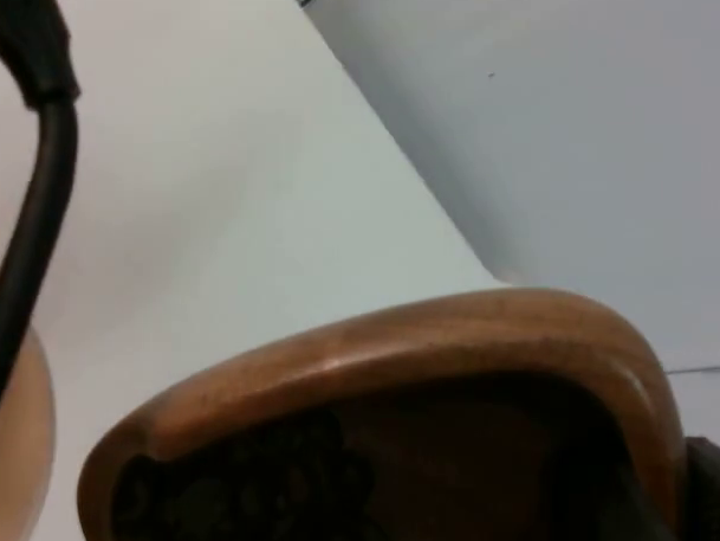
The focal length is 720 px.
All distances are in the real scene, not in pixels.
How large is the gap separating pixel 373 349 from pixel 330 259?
0.383 m

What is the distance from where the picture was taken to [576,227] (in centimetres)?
54.4

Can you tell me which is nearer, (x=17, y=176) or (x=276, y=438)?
(x=276, y=438)

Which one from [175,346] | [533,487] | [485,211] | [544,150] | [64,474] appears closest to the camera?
[533,487]

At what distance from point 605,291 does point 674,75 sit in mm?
191

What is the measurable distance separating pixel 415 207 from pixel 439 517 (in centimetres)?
43.2

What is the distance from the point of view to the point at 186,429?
0.093m

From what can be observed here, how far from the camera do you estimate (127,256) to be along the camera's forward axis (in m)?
0.385

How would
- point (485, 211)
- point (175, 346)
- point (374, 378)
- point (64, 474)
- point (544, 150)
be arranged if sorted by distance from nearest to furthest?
1. point (374, 378)
2. point (64, 474)
3. point (175, 346)
4. point (544, 150)
5. point (485, 211)

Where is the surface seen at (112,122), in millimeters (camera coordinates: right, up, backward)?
(-134, 80, -397)

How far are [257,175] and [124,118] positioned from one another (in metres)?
0.085

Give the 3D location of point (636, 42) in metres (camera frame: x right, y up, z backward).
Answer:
(0.162, 0.133, -0.431)

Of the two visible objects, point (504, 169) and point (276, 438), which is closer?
point (276, 438)

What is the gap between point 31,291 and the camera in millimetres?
99

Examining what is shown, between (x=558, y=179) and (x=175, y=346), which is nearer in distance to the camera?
(x=175, y=346)

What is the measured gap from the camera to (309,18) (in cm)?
54.2

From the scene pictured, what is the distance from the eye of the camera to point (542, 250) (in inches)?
22.70

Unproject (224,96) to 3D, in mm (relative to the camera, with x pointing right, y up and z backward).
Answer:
(-83, 107, -448)

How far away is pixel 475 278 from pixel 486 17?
19.6 cm

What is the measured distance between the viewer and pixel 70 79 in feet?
0.357

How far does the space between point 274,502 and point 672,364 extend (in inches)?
21.33

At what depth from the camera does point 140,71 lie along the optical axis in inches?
16.31

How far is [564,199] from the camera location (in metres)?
0.532
